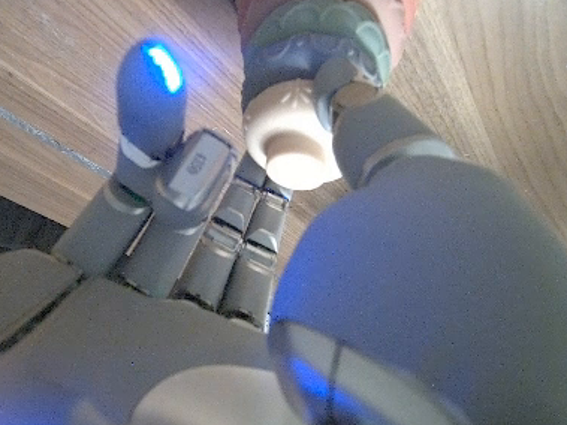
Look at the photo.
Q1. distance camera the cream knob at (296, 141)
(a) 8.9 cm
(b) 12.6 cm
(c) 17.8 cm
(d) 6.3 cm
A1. b

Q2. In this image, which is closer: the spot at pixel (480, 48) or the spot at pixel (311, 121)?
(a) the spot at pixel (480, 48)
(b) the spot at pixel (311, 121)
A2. b

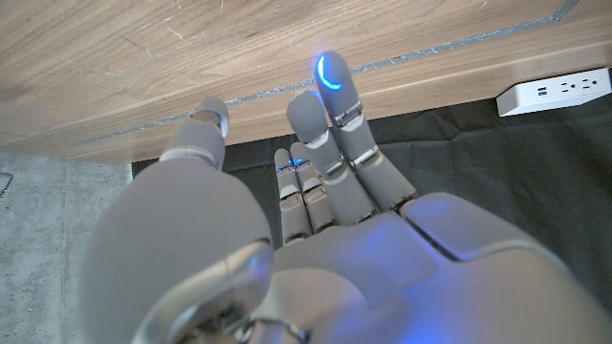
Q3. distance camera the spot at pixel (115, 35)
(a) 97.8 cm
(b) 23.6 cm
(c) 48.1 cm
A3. b

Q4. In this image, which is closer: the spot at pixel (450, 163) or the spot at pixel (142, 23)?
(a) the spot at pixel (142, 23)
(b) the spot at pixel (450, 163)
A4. a

